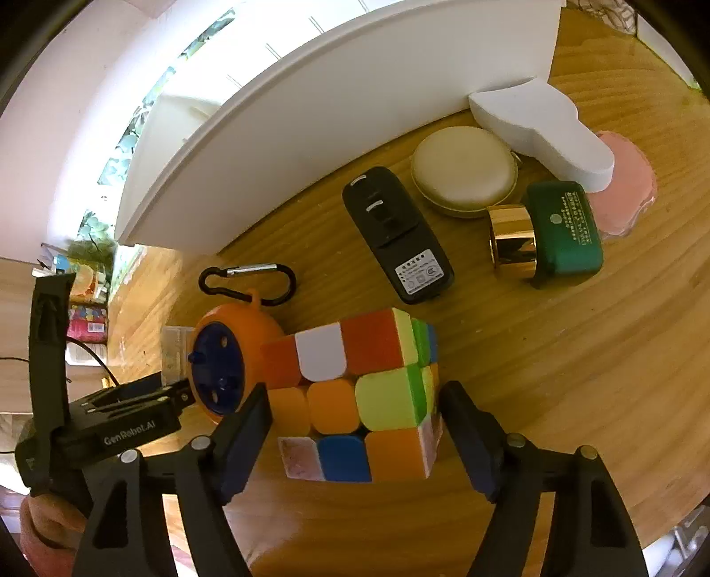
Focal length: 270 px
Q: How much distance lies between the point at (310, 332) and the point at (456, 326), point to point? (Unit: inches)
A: 3 in.
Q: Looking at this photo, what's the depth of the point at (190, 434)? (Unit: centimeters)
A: 20 cm.
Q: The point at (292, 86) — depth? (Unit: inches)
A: 3 in.
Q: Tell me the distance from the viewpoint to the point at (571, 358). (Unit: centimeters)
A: 10 cm.
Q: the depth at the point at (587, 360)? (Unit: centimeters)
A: 9 cm.
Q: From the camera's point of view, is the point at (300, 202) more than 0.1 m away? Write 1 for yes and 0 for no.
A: 1
